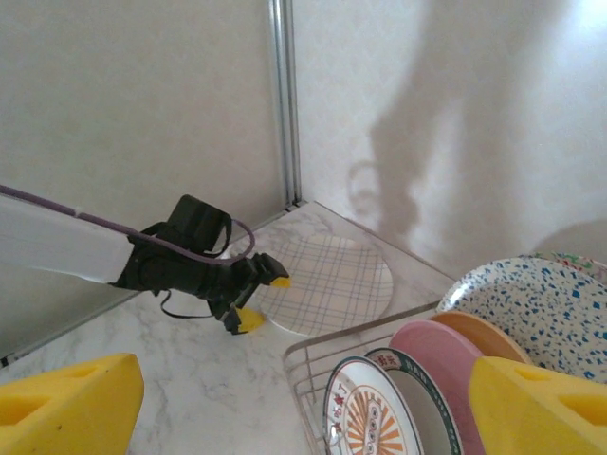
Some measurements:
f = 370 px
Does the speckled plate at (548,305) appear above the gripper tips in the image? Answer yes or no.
Yes.
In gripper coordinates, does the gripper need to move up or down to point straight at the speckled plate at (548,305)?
You'd move down.
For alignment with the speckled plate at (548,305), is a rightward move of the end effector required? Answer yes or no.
yes
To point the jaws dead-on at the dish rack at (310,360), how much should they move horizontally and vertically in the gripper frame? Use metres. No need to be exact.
The gripper should go 0.01 m to the right and 0.28 m down.
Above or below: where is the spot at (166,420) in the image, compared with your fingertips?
In the image, the spot at (166,420) is below the fingertips.
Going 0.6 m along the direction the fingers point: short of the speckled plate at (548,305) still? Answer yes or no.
no
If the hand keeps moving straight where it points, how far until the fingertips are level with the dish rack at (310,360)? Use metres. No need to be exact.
I'd say 0.30 m.
